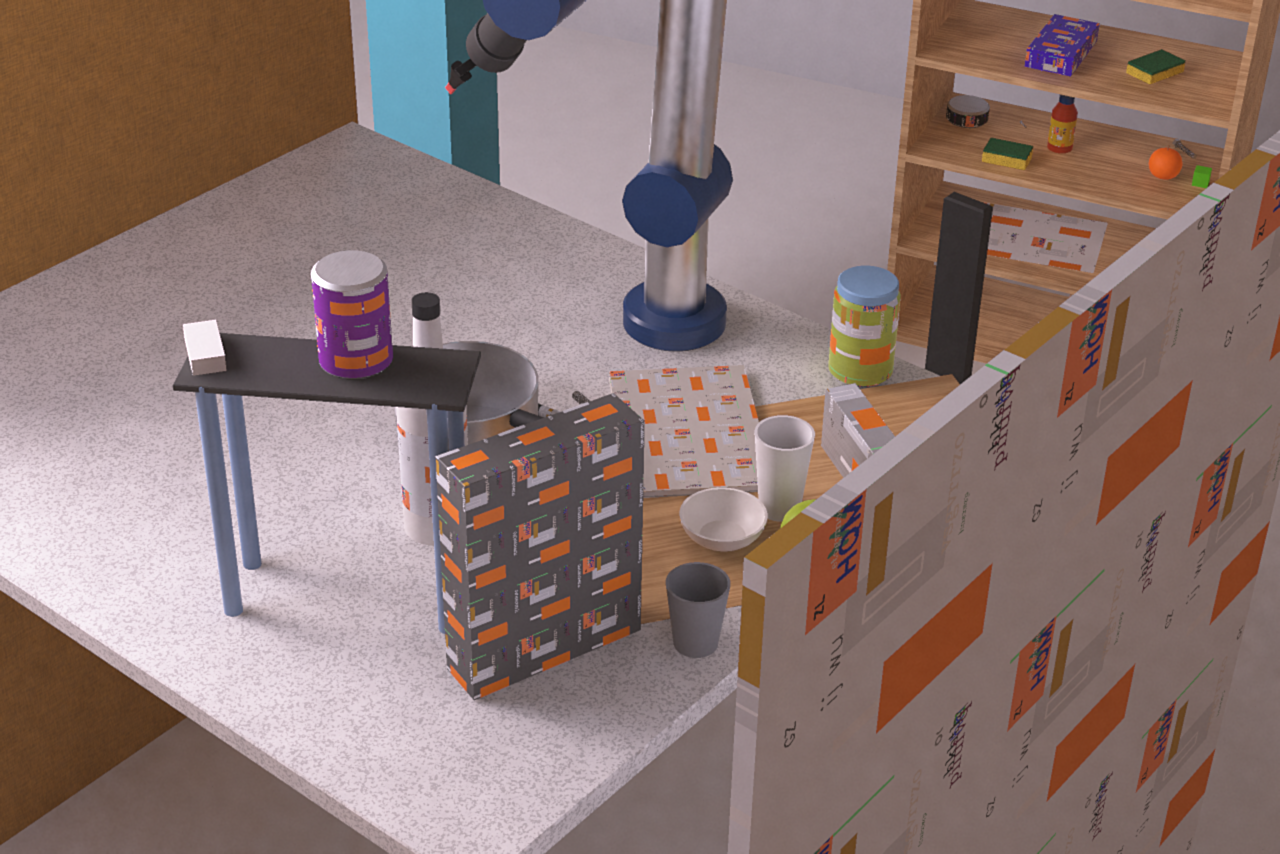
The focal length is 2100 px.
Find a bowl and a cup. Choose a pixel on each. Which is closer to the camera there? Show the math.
Bowl: pixel (723, 518), depth ≈ 238.8 cm
Cup: pixel (697, 607), depth ≈ 215.1 cm
Comparison: 215.1 < 238.8
Answer: cup
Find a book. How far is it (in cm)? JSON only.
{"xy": [693, 427], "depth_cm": 252.4}
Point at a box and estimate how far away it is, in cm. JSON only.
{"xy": [541, 543], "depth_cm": 208.2}
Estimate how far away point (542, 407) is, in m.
2.548
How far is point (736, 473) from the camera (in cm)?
245.0
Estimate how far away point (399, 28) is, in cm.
355.2
